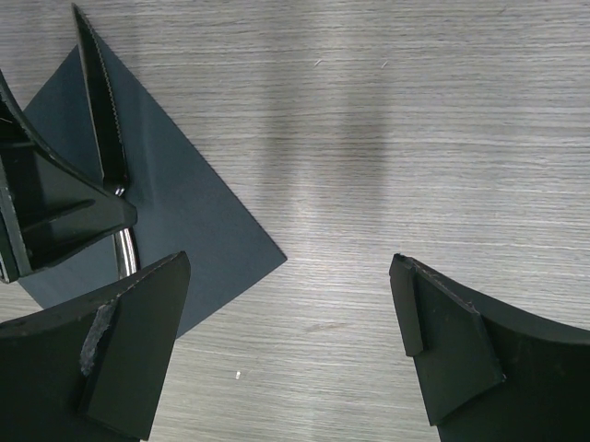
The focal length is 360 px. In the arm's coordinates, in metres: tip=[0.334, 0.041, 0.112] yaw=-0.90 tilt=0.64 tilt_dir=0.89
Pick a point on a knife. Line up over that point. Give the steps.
Knife: at (99, 91)
Spot straight below the gripper: (315, 211)
Offset right in the image ≈ -0.146 m
Offset up in the image ≈ 0.078 m
Image right, in the arm's axes = (cos(yaw), sin(yaw)) = (cos(-0.90), sin(-0.90)) = (0.622, -0.783)
Image up, in the arm's axes = (-sin(yaw), cos(yaw)) = (0.783, 0.622)
Move = offset right × image right + offset up × image up = -0.146 × (0.622, -0.783) + 0.078 × (0.783, 0.622) = (-0.030, 0.163) m
Goal = tip + move = (0.334, 0.041) + (-0.030, 0.163) = (0.304, 0.204) m
Distance to move = √((-0.030)² + 0.163²) = 0.166 m
Lined up before the move (within 0.02 m)? 0.166 ≥ 0.02, so no
